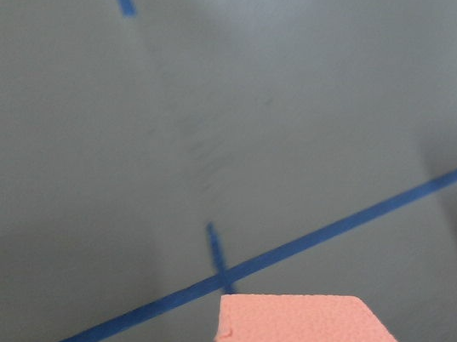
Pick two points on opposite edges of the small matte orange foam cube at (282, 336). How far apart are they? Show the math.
Physical size ≈ 4.5 cm
Endpoints: (216, 336), (391, 336)
Apparent size = 391 - 216 = 175 px
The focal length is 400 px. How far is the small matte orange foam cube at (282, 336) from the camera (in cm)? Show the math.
Distance from the camera = focal length * physical size / apparent size = 400 * 4.5 / 175 = 10.3 cm
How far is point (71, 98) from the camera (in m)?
0.278
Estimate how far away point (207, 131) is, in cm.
29.7
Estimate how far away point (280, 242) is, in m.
0.294
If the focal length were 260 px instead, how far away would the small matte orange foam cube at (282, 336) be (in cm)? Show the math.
Distance from the camera = focal length * physical size / apparent size = 260 * 4.5 / 175 = 6.7 cm
